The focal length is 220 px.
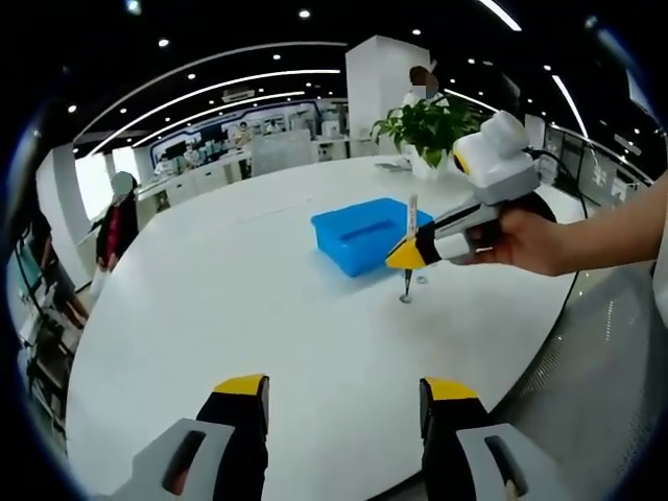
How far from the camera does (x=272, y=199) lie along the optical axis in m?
0.616

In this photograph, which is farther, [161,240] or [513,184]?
[161,240]

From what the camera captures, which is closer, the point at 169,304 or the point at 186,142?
the point at 169,304

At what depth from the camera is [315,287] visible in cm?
29.8

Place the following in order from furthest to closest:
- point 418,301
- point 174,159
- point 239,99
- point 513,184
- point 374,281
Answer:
point 239,99, point 174,159, point 374,281, point 418,301, point 513,184

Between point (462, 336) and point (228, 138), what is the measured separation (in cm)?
574.2

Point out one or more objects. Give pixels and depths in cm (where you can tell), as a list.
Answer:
- tweezers [410, 272]
- blue container [366, 235]
- worktop [209, 303]: 28.0 cm

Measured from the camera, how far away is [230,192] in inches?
30.43

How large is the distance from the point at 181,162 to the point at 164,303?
513.9 cm

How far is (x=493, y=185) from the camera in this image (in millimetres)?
140

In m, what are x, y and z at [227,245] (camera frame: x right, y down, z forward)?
(-0.252, -0.052, 0.413)

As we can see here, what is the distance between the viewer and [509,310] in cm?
23.5

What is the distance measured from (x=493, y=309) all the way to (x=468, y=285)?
0.175 ft

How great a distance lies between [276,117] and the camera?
165.67 inches

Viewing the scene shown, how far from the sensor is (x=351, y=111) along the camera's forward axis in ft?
9.454

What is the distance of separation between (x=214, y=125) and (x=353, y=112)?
3.229 meters

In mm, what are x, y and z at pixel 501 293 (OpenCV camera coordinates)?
(225, 34, 261)

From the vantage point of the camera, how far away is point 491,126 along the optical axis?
0.119 meters
